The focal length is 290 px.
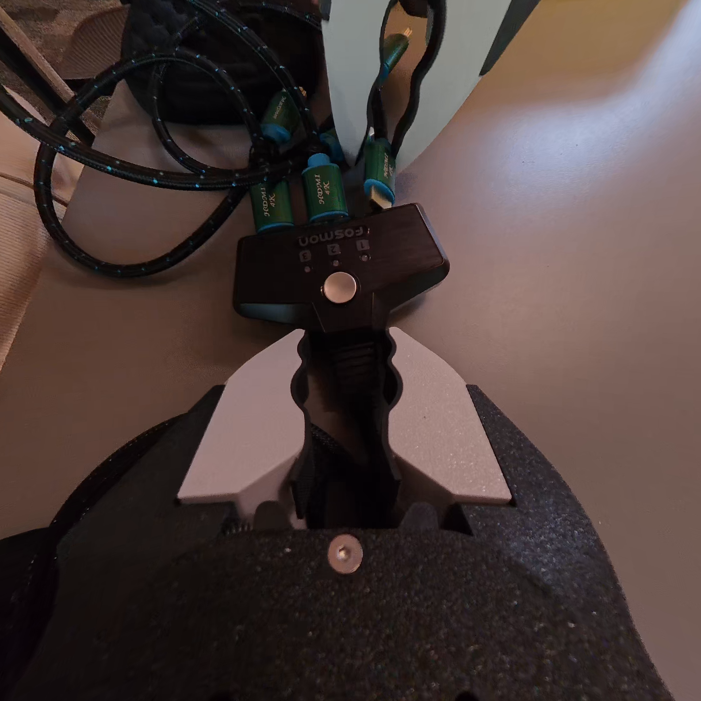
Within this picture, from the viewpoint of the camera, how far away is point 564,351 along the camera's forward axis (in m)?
0.145

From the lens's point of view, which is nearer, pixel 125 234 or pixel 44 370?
pixel 44 370

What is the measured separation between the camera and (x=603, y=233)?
16.2 cm

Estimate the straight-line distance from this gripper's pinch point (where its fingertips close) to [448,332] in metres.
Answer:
0.051

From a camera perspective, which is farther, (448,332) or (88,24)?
(88,24)

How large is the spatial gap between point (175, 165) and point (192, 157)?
0.037 feet

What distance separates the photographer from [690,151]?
176 mm

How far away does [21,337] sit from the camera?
0.495 feet

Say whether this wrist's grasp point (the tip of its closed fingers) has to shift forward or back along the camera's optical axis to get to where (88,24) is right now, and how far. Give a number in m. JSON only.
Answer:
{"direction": "forward", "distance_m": 0.138}

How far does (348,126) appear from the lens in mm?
143

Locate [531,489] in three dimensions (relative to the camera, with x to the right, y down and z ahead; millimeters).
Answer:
(40, 31, 65)

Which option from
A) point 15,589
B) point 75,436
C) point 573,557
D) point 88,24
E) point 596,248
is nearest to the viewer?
point 573,557

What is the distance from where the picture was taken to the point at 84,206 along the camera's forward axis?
17.2cm

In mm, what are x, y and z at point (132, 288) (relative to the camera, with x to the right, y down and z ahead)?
(-117, -33, 158)

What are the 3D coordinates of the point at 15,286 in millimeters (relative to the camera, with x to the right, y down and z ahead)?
(-182, -35, 160)

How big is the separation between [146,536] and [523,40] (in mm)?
330

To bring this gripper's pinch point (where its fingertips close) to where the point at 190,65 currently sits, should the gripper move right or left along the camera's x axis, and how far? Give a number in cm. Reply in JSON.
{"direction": "left", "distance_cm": 9.2}

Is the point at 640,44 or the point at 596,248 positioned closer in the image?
the point at 596,248

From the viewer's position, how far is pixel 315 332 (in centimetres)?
13.1

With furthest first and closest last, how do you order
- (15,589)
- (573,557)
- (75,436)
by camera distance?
(75,436)
(15,589)
(573,557)

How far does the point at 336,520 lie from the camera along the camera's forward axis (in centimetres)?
12.5

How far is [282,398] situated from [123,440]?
0.335 feet

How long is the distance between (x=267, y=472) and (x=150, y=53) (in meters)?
0.231

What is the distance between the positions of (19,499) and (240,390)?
0.432 ft

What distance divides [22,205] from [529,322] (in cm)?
28.2

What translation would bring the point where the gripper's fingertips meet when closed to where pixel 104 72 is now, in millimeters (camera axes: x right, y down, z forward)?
(-135, -146, 19)

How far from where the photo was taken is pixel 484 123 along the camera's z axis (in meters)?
0.184
